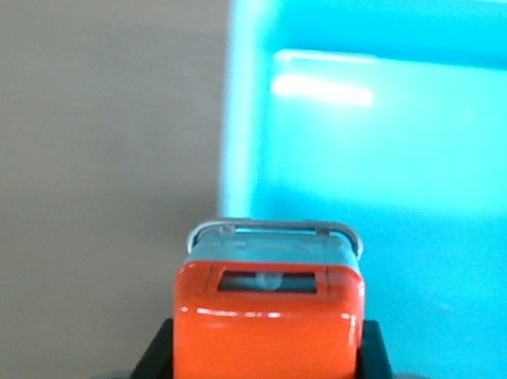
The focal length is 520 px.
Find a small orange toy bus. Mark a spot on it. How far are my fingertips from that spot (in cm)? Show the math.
Where the fingertips would meet: at (274, 350), depth ~ 16.4 cm
Small orange toy bus: at (268, 292), depth ~ 12.1 cm
Forward = object depth - fingertip depth = 12.1 - 16.4 = -4.3 cm
Right of the fingertips ~ 0.1 cm
Down from the fingertips ~ -2.9 cm
Straight-line distance = sqrt(forward**2 + right**2 + down**2) = sqrt((-4.3)**2 + 0.1**2 + (-2.9)**2) = 5.2 cm
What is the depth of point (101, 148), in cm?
30.5
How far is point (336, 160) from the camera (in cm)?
30.5
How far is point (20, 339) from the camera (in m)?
0.31
